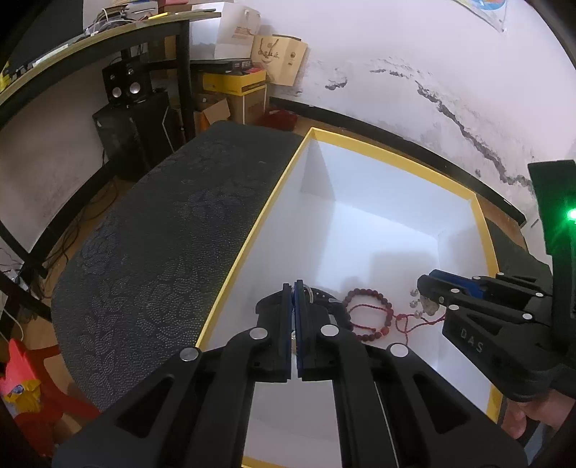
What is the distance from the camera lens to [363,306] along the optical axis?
231 mm

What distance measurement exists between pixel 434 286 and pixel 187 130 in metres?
0.929

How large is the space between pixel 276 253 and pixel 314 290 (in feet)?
0.219

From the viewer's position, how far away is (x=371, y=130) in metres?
1.355

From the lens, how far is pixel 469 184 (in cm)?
125.7

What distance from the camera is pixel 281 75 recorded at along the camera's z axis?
3.718 feet

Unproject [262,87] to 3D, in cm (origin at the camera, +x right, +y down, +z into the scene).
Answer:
(-14.9, -83.7, 107.1)

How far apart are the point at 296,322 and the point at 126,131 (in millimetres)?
964

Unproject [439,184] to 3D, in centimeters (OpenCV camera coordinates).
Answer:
(19.4, -6.3, 23.2)

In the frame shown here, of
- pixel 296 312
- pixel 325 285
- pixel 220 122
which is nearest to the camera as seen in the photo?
pixel 296 312

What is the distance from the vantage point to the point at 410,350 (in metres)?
0.065

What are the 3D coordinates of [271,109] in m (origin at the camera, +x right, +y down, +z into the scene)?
(-0.112, -0.821, 1.309)

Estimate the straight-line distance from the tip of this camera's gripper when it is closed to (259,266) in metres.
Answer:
0.066

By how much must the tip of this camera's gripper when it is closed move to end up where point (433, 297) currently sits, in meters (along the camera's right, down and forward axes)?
(0.115, 0.016, 0.011)

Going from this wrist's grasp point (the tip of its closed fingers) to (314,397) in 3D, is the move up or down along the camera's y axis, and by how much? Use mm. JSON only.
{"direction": "down", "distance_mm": 123}

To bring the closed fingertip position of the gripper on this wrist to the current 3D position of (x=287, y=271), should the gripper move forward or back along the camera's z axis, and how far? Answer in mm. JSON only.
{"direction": "forward", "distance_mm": 116}

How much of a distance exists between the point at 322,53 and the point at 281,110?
49.4cm

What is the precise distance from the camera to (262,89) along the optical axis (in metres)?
1.104

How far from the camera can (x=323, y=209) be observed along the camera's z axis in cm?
30.7

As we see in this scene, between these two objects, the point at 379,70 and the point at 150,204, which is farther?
the point at 379,70

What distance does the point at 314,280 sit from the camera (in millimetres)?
245

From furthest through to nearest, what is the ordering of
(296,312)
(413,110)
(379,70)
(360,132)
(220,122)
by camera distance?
(360,132)
(413,110)
(379,70)
(220,122)
(296,312)

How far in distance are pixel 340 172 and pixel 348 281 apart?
0.457 ft

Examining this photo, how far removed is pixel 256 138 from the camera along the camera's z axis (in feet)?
1.366

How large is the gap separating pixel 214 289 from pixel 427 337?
25.8cm

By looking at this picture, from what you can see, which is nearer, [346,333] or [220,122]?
[346,333]

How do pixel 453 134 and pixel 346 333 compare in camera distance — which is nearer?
pixel 346 333
